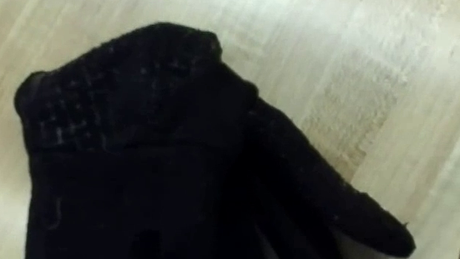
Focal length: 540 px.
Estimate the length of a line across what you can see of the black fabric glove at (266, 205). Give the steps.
Physical span ≈ 13.8 cm
Endpoints: (26, 143), (413, 244)
Span in the image = √((413 - 26)² + (244 - 143)²) = 400 px
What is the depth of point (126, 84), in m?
0.17
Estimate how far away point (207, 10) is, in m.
0.22
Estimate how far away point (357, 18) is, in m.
0.21
